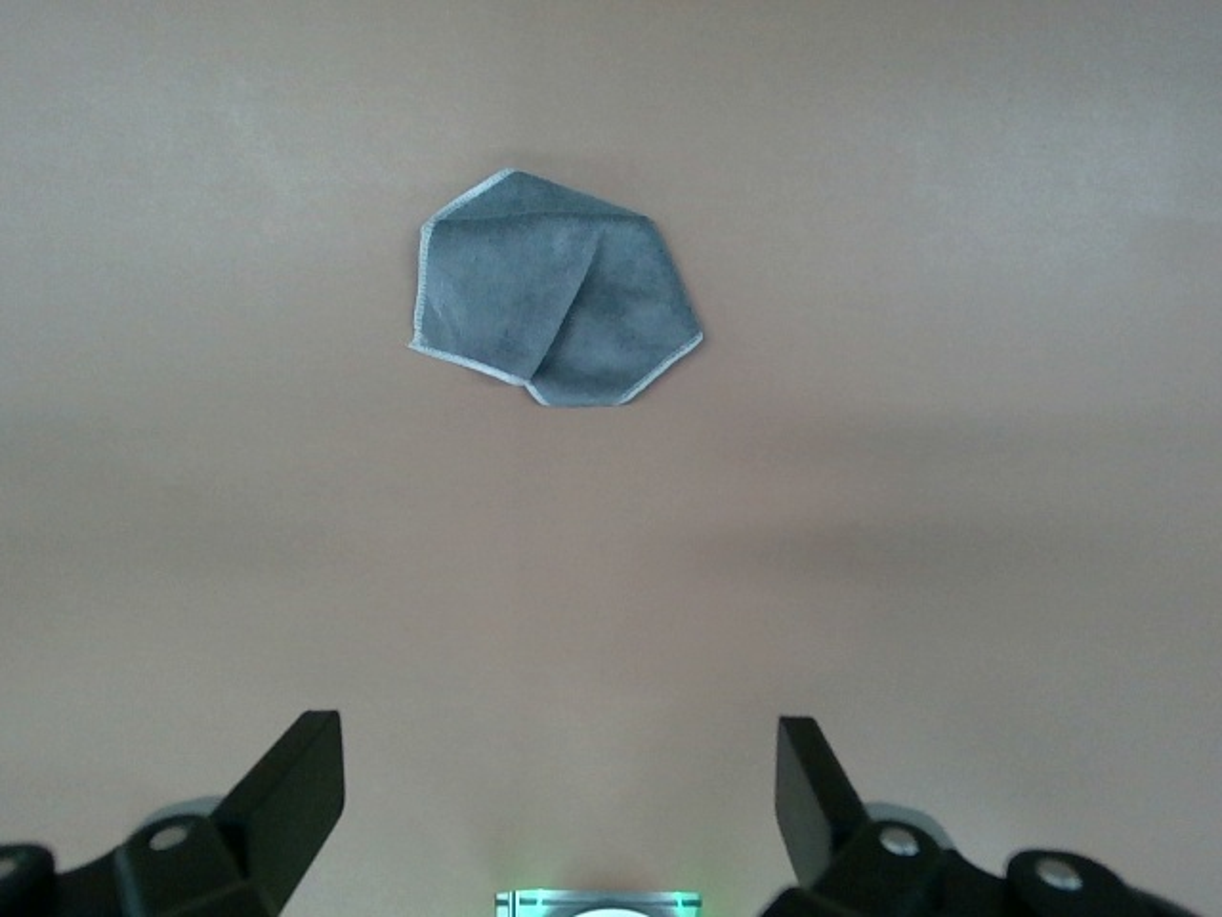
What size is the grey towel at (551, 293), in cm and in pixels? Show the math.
True span ≈ 21.5 cm
Opposite edges: (420, 245), (694, 347)
Span in pixels = √((694 - 420)² + (347 - 245)²) = 292 px
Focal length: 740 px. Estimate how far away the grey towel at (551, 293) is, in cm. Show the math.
Depth = focal length × true span / span in pixels = 740 × 21.5 / 292 = 54.5 cm
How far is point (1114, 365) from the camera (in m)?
0.57
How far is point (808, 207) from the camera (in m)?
0.54
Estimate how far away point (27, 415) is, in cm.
57.0
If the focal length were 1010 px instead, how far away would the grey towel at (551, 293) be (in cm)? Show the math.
Depth = focal length × true span / span in pixels = 1010 × 21.5 / 292 = 74.4 cm
